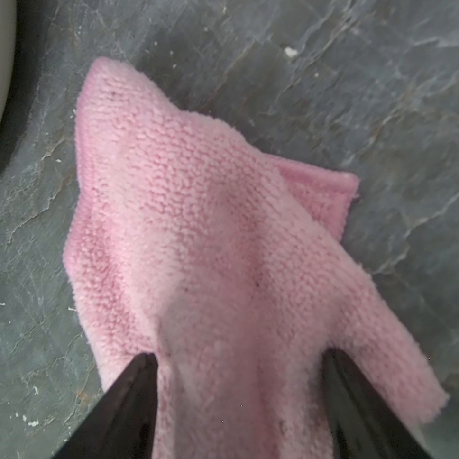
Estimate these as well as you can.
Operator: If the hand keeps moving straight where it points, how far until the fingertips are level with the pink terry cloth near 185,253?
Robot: around 0.6 in
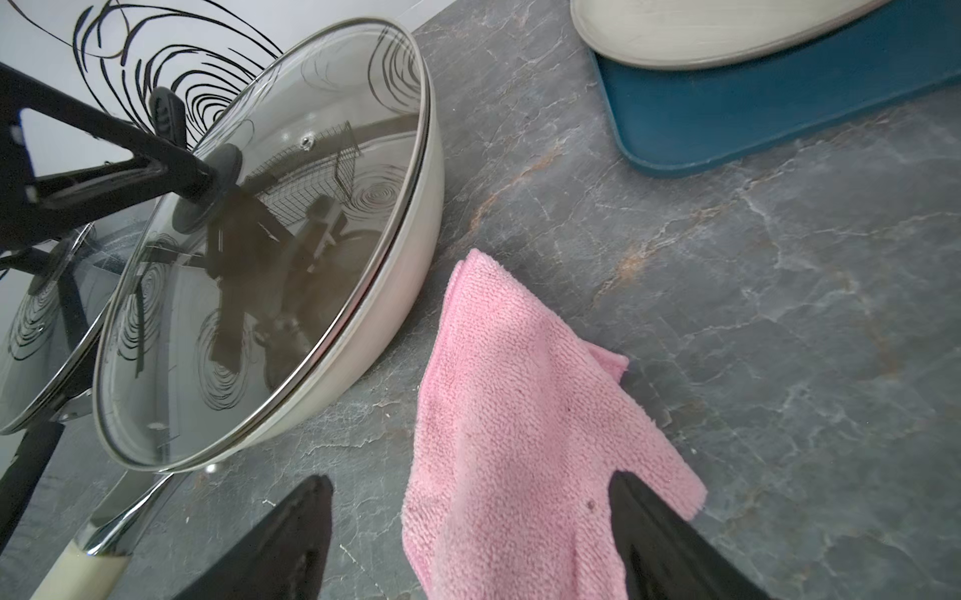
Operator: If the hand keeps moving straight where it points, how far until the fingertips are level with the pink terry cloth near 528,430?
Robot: around 1.9 in
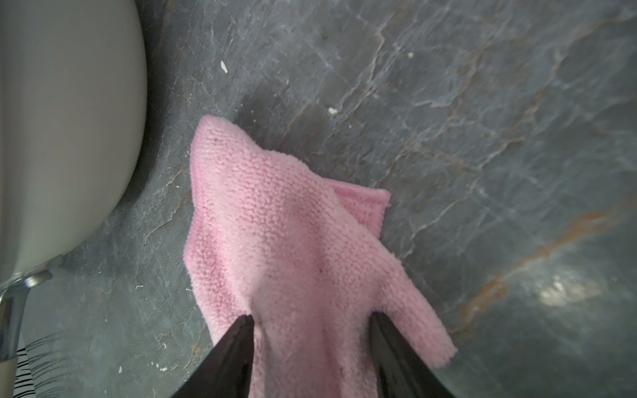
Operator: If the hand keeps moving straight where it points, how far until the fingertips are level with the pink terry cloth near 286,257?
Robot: around 0.4 in
